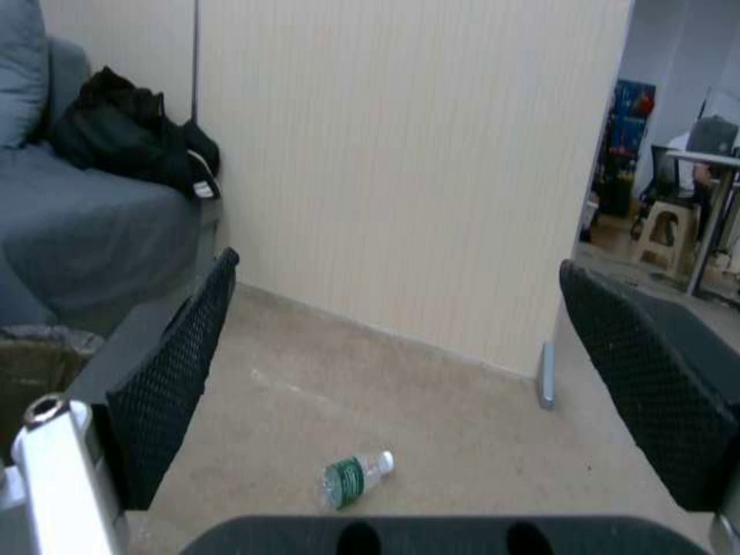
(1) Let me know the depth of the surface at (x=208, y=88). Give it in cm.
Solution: 127
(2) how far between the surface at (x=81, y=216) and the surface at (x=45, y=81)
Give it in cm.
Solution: 69
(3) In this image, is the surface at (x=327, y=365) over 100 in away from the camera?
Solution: Nope.
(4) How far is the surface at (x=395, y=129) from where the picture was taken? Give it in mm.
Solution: 1168
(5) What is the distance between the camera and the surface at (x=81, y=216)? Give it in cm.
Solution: 81
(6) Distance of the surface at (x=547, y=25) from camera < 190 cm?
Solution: Yep.
